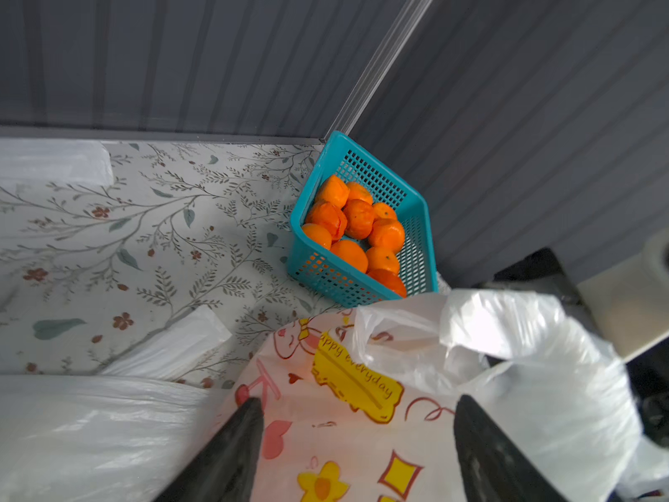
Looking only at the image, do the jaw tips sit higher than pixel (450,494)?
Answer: yes
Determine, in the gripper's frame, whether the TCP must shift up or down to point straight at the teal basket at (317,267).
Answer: down
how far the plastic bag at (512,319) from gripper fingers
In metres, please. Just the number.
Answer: 0.098
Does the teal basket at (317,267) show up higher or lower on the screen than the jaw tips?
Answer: higher
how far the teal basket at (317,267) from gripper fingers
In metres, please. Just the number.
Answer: 0.304
